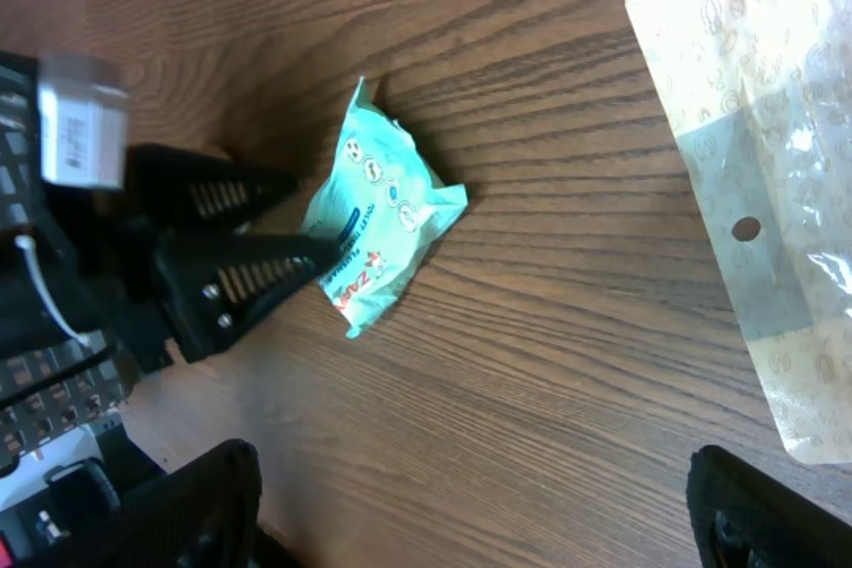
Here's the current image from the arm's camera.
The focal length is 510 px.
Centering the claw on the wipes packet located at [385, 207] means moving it 4.8 centimeters left and 0.2 centimeters up.
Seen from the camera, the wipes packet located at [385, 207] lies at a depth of 24.2 centimeters.
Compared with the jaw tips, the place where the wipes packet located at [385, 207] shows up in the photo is higher.
